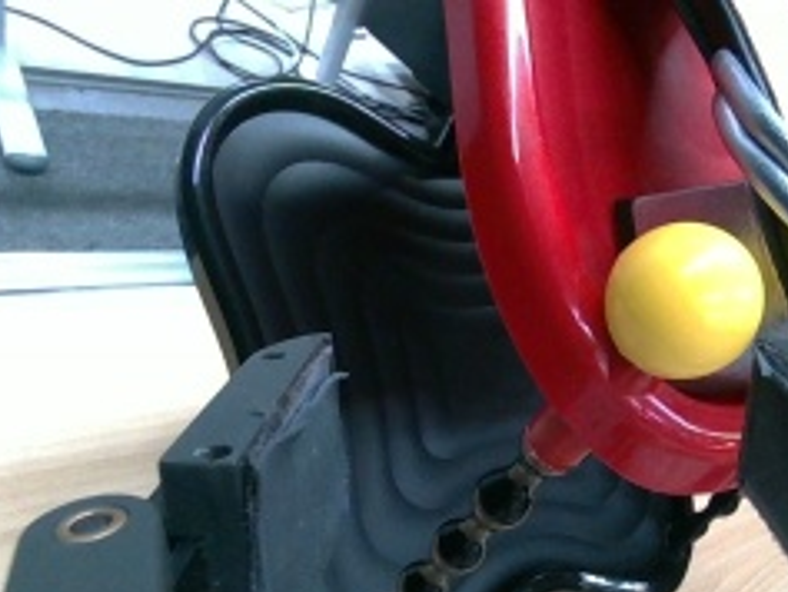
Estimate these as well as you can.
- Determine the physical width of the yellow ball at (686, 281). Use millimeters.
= 30
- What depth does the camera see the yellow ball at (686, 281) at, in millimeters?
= 138
